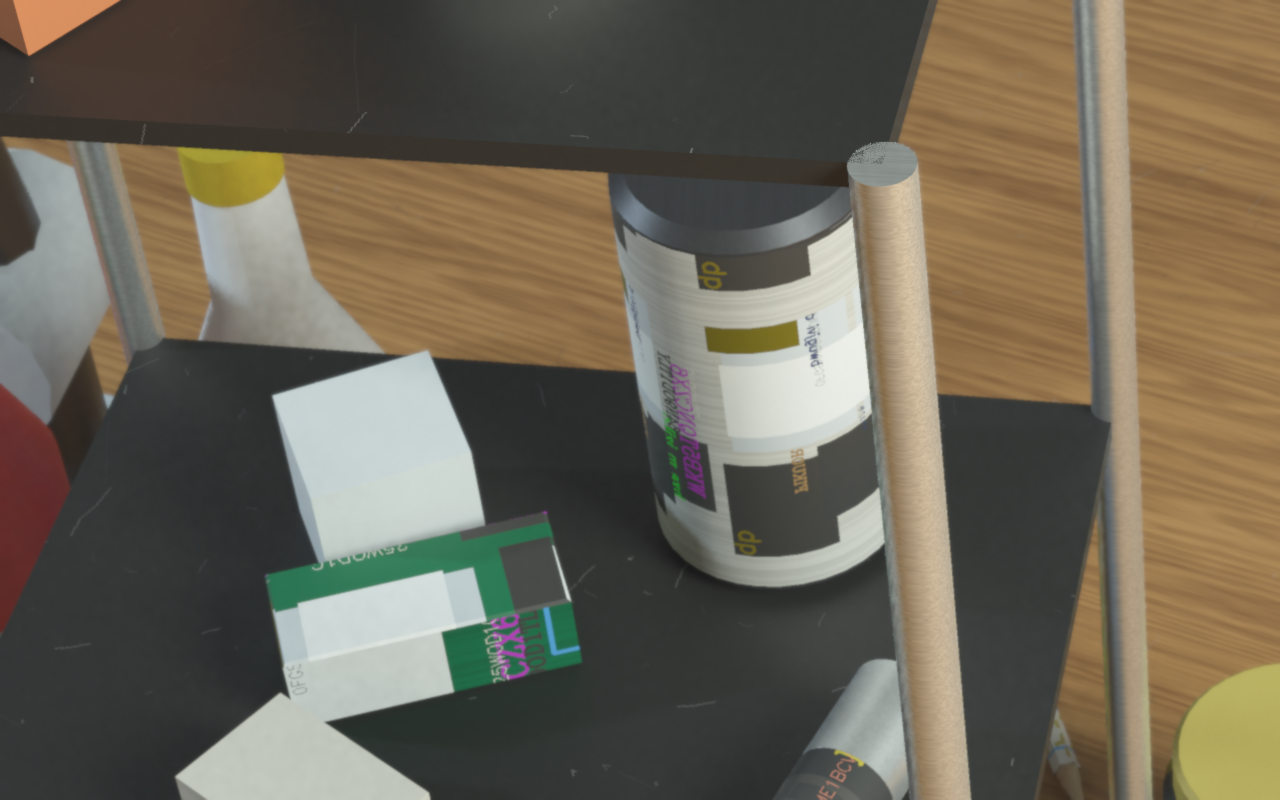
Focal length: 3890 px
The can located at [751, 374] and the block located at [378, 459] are 108 mm apart.
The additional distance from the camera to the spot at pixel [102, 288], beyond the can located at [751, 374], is 437 mm.
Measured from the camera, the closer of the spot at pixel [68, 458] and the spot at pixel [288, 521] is the spot at pixel [288, 521].
